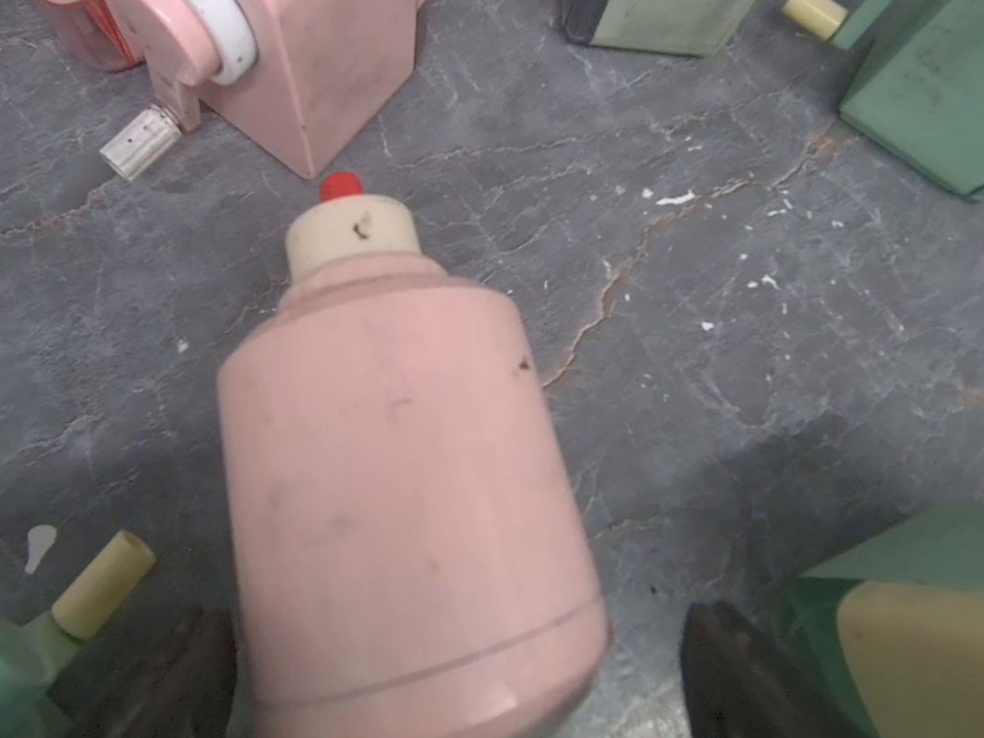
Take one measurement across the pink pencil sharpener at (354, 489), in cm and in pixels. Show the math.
Actual size ≈ 5.1 cm
Edges: (229, 508), (562, 458)
Size in pixels = √((562 - 229)² + (508 - 458)²) = 337 px
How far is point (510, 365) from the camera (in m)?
0.096
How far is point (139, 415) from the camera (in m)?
0.165
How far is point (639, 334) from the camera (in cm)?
18.7
